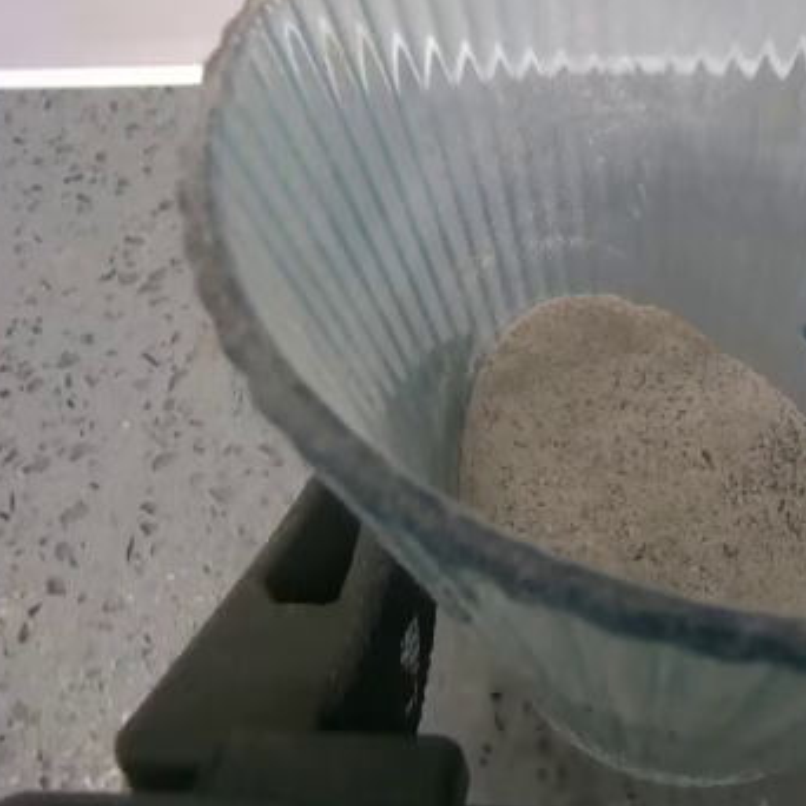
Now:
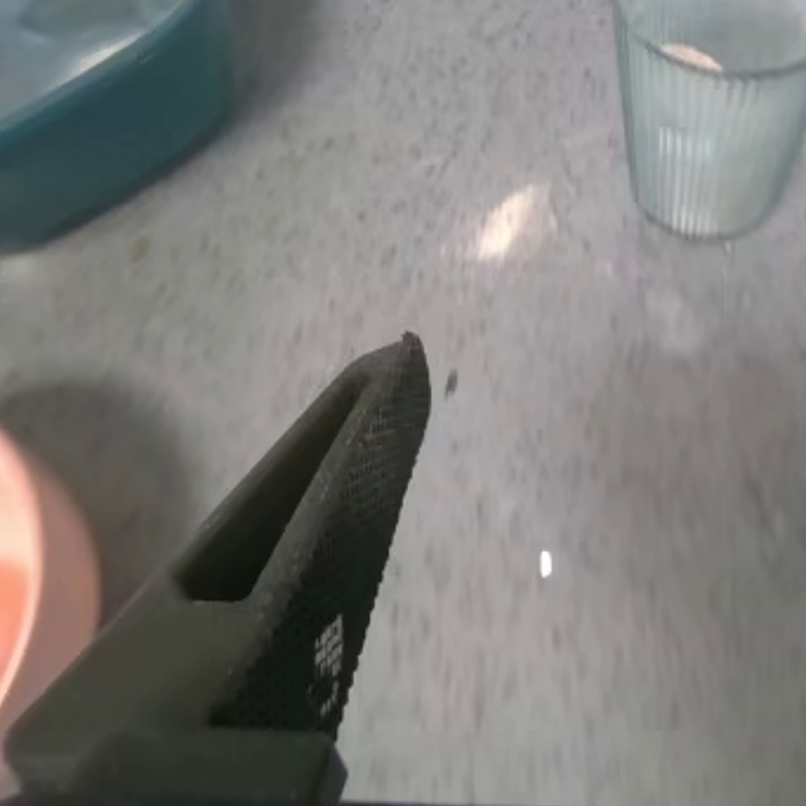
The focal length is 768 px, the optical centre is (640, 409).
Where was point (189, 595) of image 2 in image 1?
on the gripper
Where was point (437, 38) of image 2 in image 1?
[29, 293]
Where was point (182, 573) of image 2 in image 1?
on the gripper
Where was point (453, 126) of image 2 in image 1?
[57, 508]
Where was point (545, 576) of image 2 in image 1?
out of view
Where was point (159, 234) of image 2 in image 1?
out of view
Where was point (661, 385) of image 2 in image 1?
out of view
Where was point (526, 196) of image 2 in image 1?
hidden
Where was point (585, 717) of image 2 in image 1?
out of view
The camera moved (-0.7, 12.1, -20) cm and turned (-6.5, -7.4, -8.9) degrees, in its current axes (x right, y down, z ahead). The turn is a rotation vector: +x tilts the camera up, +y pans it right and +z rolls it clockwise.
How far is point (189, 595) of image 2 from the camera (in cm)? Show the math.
Match in image 1: it moves with the camera, so can't triangulate
Depth by eye ≈ 7.6 cm
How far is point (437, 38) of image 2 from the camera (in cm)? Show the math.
Match in image 1: (29, 293)
Lens distortion: too large to triangulate
Depth by eye ≈ 38.4 cm
